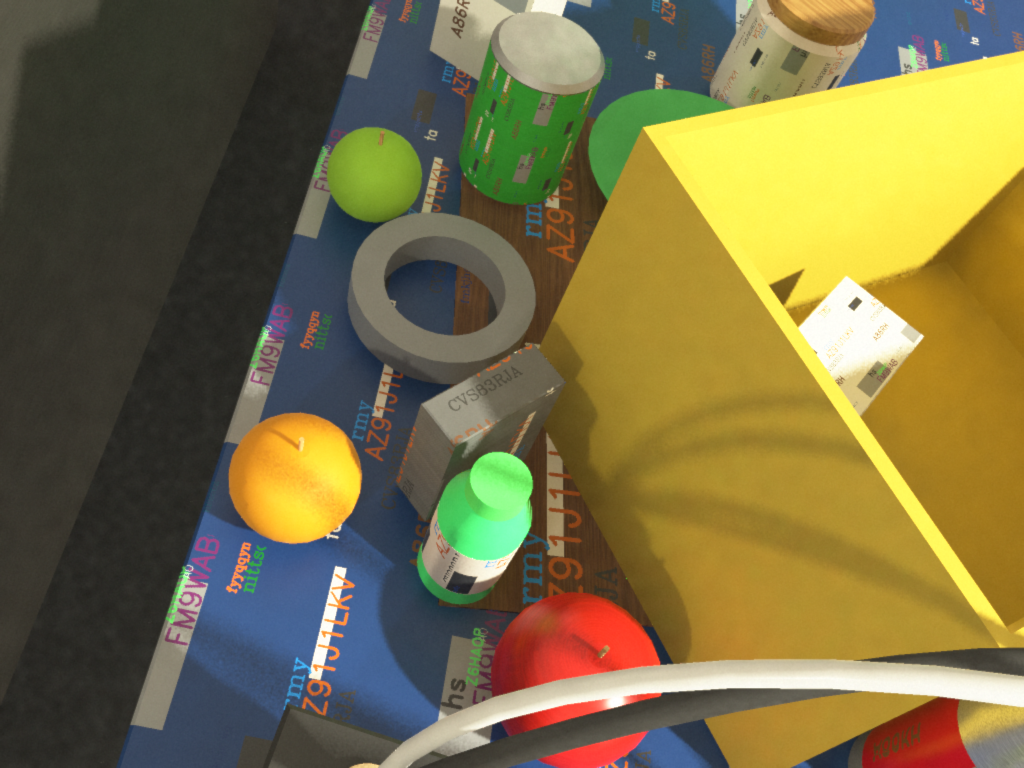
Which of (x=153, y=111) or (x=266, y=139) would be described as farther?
(x=266, y=139)

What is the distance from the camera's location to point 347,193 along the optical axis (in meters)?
0.646

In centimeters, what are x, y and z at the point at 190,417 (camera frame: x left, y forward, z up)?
(47.5, 153.1, -4.9)

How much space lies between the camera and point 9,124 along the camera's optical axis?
87.0 centimetres

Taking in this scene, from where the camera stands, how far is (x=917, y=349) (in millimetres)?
735

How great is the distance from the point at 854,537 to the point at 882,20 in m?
0.703

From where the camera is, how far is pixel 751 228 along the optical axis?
0.583 meters

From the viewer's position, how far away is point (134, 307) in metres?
1.444

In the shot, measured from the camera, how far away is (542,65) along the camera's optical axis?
2.084ft

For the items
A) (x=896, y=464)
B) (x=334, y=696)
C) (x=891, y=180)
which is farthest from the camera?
(x=896, y=464)

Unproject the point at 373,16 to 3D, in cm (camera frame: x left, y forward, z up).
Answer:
(10.6, 79.0, 28.0)

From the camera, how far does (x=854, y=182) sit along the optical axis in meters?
0.594

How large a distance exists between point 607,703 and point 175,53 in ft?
3.730

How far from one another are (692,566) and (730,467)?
0.075 m

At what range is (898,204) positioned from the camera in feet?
2.141

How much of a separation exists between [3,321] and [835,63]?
76.1 cm

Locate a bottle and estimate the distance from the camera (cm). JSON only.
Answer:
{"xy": [476, 529], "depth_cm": 49.1}

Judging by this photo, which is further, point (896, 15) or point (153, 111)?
point (153, 111)

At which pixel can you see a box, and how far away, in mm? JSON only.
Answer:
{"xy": [477, 424], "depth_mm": 513}
